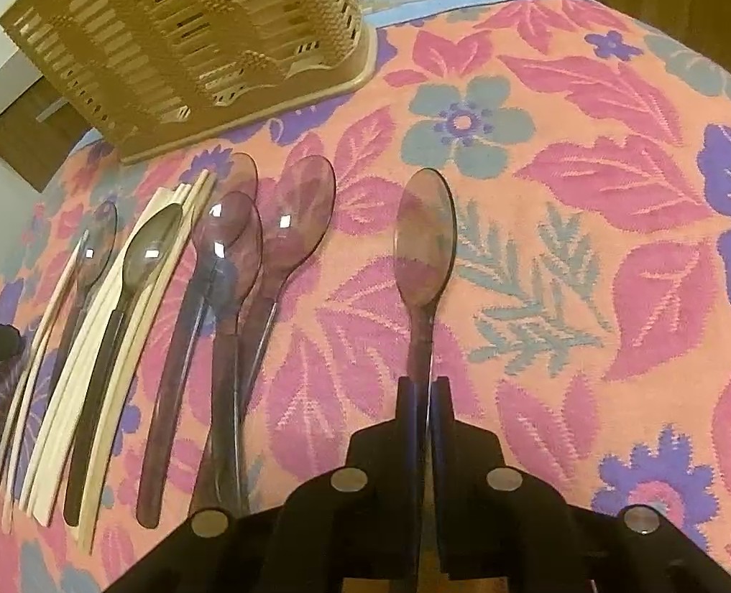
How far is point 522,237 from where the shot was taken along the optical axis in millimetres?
149

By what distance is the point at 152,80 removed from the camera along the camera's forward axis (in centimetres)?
20.1

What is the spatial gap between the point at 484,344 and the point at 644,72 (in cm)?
16.1

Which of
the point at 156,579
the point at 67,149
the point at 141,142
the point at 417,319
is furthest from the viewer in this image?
the point at 67,149

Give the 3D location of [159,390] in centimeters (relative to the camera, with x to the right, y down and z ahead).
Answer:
(-8.9, 4.0, 17.2)

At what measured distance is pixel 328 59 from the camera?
0.201 m

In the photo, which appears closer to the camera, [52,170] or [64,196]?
[64,196]

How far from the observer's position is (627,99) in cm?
16.1

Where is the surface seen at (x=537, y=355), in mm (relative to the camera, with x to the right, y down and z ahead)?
(54, 19, 131)

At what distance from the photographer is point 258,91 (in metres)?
0.215

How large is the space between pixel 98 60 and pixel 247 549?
242 millimetres

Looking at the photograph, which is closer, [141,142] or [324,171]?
[324,171]

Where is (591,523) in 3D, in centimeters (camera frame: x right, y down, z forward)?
(4.1, 4.3, 6.7)

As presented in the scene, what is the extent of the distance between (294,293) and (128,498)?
0.384ft

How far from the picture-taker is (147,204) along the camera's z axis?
233mm

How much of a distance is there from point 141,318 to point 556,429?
180 millimetres

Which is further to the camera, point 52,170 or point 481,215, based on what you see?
point 52,170

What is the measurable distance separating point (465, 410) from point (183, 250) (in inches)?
6.00

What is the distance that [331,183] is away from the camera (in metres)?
0.190

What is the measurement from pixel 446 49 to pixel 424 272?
0.139 metres

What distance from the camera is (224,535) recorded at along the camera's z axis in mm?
67

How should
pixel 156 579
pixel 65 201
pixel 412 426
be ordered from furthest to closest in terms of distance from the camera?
1. pixel 65 201
2. pixel 412 426
3. pixel 156 579

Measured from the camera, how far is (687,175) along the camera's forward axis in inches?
5.37
